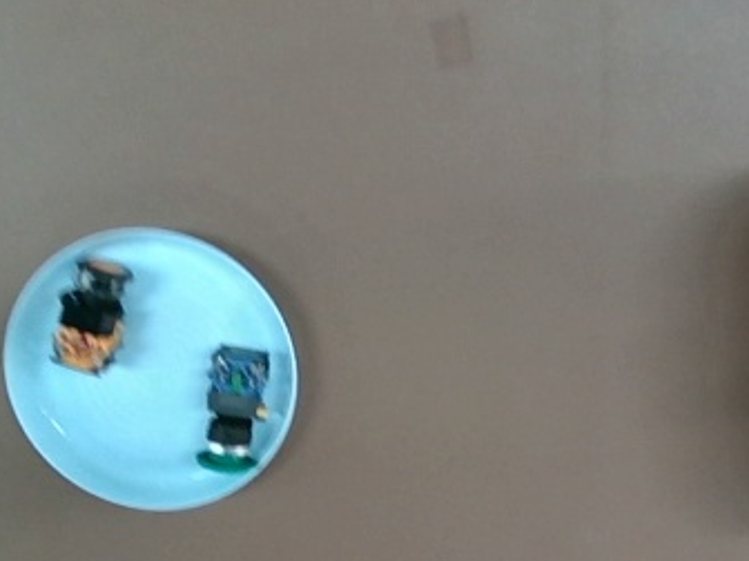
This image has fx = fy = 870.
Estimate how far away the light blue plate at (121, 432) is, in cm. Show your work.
Real size ≈ 18.0 cm
Opposite edges: (54, 465), (248, 271)
Apparent size = √((248 − 54)² + (465 − 271)²) = 274 px
Depth = focal length × real size / apparent size = 870 × 18.0 / 274 = 57.2 cm
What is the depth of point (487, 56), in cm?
52.5
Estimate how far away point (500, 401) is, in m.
0.580
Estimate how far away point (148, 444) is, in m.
0.575
